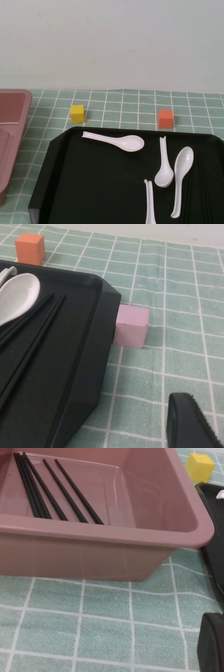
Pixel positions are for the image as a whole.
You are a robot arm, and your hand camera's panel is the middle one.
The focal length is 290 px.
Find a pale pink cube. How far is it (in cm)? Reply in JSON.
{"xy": [131, 325], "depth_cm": 32.4}
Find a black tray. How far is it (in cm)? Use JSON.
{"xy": [83, 352], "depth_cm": 29.4}
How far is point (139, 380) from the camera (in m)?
0.305
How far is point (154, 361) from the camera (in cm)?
32.8
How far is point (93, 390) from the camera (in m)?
0.258
